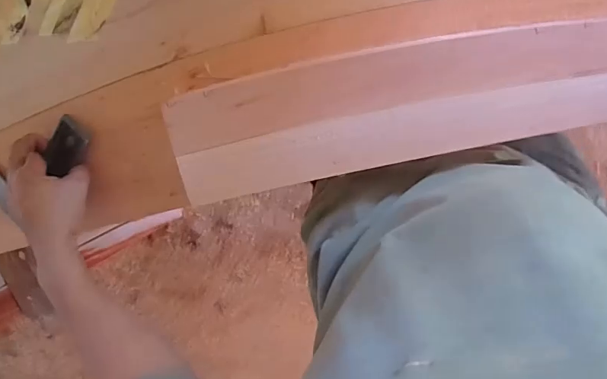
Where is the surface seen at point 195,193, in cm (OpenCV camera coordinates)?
(-10.5, 0.4, 44.5)

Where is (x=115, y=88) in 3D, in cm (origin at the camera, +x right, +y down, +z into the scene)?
(-20.6, -10.3, 46.3)

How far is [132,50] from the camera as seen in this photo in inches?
17.72

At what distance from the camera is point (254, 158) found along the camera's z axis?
429mm

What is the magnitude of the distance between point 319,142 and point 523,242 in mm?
204

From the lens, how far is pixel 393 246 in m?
0.346

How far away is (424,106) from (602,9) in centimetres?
22.8

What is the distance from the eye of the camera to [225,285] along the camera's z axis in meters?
1.496

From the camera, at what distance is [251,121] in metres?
0.416

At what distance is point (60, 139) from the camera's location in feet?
1.524

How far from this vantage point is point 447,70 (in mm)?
382

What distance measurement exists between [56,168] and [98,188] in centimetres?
5.7

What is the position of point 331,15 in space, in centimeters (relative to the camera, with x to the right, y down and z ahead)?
(2.0, -16.5, 42.4)

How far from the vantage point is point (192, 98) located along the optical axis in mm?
413

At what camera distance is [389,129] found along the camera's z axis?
40.8cm
